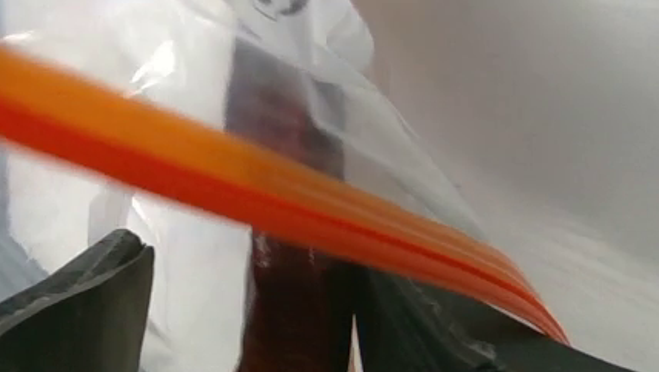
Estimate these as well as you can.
Find the depth of the spot at [354, 312]. Answer in inches. Answer in a sentence.

Along the camera's viewing axis, the spot at [354, 312] is 5.5 inches out.

What is the true 3D distance from the spot at [43, 329] to the spot at [602, 219]? Answer in inches. Answer in a sentence.

The vector from the spot at [43, 329] to the spot at [602, 219] has a length of 7.1 inches.

How much distance lies between the spot at [85, 37] and the spot at [531, 234], point to point? Answer in inches. Answer in a sentence.

From the spot at [85, 37] to the spot at [531, 234] it is 12.8 inches.

Estimate the distance from the camera to the spot at [528, 174]. Answer in inches. Answer in a sentence.

The range from the camera to the spot at [528, 174] is 9.2 inches.

